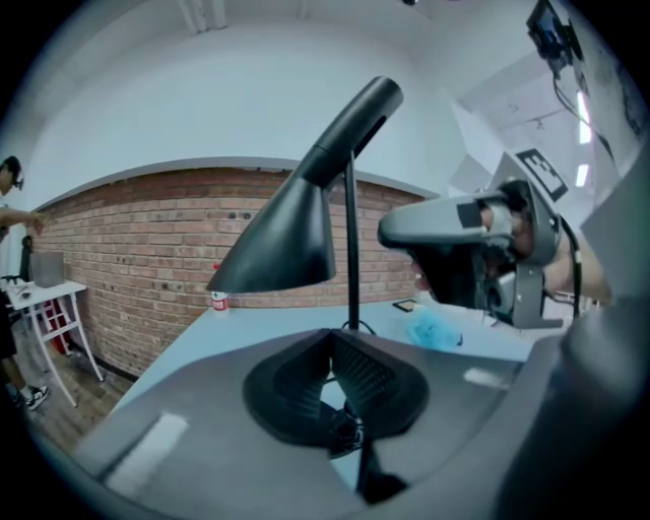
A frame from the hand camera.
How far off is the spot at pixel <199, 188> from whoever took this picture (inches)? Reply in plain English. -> The range from the camera to the spot at pixel <199, 188> is 22.1 inches.
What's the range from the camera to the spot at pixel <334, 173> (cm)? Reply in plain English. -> Seen from the camera, the spot at pixel <334, 173> lies at a depth of 13.6 centimetres.
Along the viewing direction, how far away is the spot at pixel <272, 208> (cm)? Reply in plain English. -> The spot at pixel <272, 208> sits 13.0 centimetres from the camera.
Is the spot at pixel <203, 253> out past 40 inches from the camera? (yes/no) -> no
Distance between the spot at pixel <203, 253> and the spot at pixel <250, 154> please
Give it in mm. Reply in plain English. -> The spot at pixel <203, 253> and the spot at pixel <250, 154> sit about 482 millimetres from each other.
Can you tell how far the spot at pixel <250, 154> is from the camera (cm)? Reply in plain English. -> The spot at pixel <250, 154> appears at a camera distance of 49.9 centimetres.
